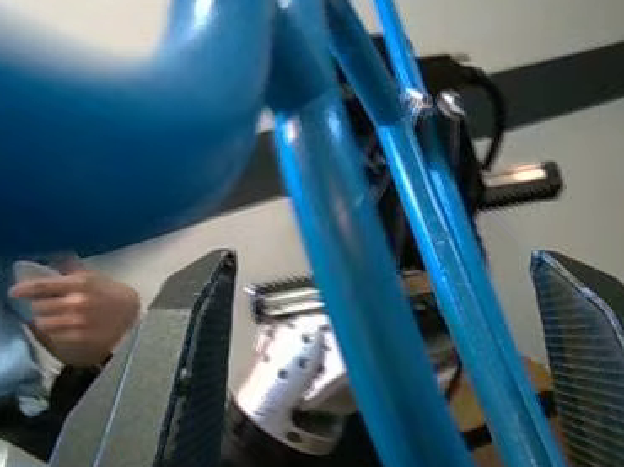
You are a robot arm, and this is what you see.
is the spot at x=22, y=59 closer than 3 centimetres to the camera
nope
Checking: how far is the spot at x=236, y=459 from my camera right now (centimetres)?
Depth: 32.5 centimetres.
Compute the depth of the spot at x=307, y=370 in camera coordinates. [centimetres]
Depth: 31.5 centimetres.
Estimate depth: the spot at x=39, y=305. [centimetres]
Somewhere near 85.0 centimetres.
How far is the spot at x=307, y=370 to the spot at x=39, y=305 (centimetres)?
About 63.0 centimetres apart.
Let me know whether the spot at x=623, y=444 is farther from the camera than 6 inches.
nope
